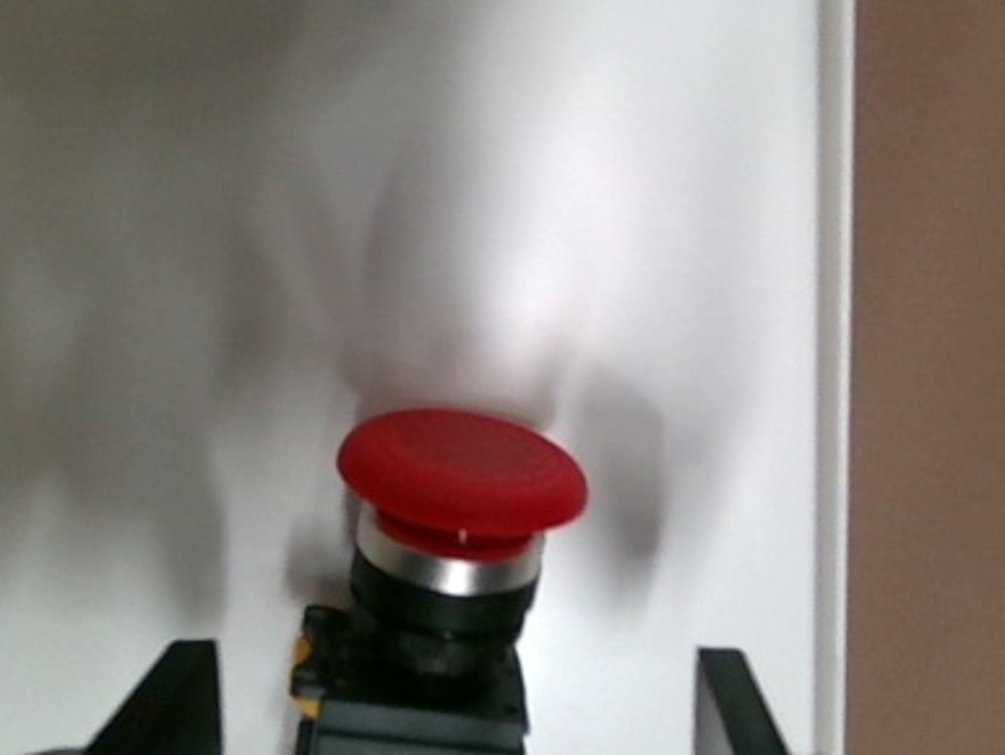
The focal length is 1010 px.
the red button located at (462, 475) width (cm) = 3.8
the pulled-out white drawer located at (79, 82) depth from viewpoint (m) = 0.161
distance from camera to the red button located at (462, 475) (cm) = 15.0
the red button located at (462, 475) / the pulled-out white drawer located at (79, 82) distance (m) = 0.088
